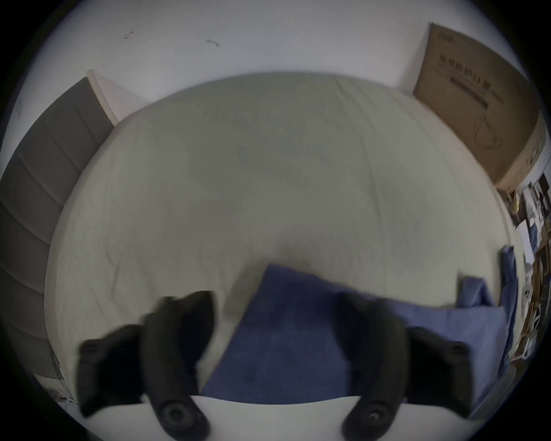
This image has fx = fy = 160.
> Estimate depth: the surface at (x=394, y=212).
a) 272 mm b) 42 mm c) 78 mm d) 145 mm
d
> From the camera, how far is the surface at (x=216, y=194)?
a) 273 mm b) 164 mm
b
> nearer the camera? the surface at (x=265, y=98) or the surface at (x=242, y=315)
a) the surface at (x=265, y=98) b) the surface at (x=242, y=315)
b
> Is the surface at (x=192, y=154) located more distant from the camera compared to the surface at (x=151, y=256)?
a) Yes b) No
a
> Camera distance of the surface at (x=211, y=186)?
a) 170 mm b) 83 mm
a
